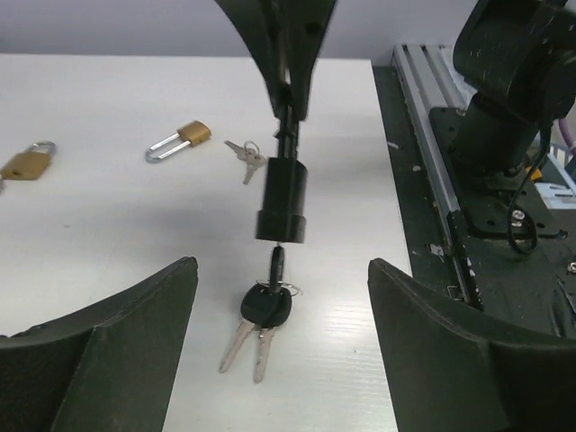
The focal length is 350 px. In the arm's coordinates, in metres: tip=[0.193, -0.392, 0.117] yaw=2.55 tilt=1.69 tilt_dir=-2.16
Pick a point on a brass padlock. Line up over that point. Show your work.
Brass padlock: at (29, 164)
Spot straight below the gripper: (285, 369)
Offset right in the picture ≈ -0.261 m
Offset up in the picture ≈ 0.199 m
Picture right, in the arm's axes = (cos(yaw), sin(yaw)) = (cos(2.55), sin(2.55)) = (-0.830, 0.558)
Picture up, in the arm's axes = (-sin(yaw), cos(yaw)) = (-0.558, -0.830)
Move = offset right × picture right + offset up × picture up = -0.261 × (-0.830, 0.558) + 0.199 × (-0.558, -0.830) = (0.106, -0.311) m
Target = tip + move = (0.193, -0.392) + (0.106, -0.311) = (0.299, -0.703) m
Distance to move = √(0.106² + (-0.311)²) = 0.329 m
Lined up before the move (within 0.02 m)? 0.329 ≥ 0.02, so no
